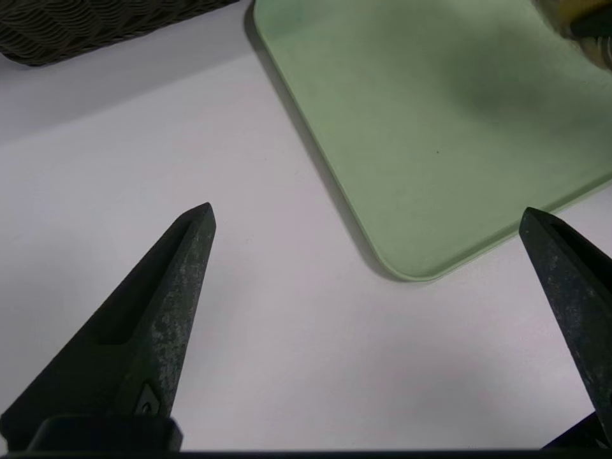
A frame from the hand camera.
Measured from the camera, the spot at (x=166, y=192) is 30.4 cm away.
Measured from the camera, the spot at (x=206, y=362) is 27.9 cm away.
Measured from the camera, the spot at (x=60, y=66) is 32.1 cm away.
